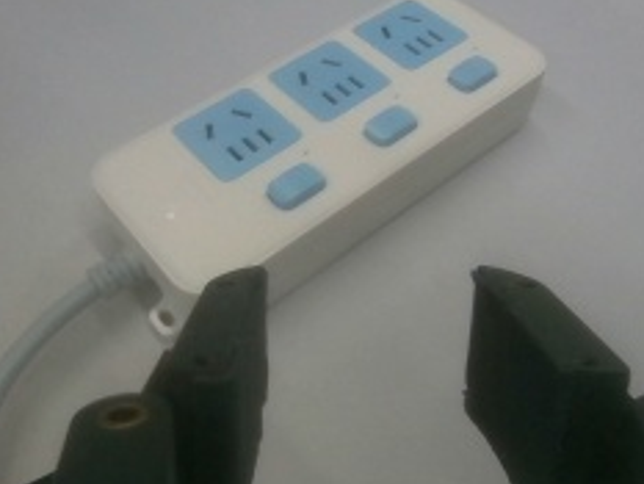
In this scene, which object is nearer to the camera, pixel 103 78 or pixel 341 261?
pixel 341 261

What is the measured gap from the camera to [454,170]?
0.761 feet

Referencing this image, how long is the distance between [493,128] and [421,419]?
11.6 cm

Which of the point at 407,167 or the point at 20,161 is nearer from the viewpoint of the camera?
the point at 407,167

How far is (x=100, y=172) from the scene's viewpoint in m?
0.201

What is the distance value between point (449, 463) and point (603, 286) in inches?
3.37

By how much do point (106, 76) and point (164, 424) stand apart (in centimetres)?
24.2

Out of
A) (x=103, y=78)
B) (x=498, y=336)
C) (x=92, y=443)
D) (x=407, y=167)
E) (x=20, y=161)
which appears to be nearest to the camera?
(x=92, y=443)

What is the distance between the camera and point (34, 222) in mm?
226

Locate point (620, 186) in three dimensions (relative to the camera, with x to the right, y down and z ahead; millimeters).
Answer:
(116, -21, 235)

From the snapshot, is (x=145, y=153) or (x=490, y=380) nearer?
(x=490, y=380)

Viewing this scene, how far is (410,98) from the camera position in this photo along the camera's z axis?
0.724 feet

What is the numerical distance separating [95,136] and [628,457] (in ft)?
0.775

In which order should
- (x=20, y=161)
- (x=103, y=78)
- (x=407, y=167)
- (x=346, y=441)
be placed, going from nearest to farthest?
1. (x=346, y=441)
2. (x=407, y=167)
3. (x=20, y=161)
4. (x=103, y=78)

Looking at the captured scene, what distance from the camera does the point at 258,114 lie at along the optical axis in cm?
21.6

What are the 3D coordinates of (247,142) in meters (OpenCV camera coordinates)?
(-0.026, -0.034, 0.208)

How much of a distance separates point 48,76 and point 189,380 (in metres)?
0.247

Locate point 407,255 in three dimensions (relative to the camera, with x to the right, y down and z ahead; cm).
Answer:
(3.1, 0.5, 21.7)

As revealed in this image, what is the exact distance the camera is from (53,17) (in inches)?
11.77

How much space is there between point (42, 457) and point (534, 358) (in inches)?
6.14

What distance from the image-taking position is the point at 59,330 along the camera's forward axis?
20.0 centimetres

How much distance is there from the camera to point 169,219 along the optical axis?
0.621 ft

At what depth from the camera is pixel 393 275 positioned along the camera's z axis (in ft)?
0.696
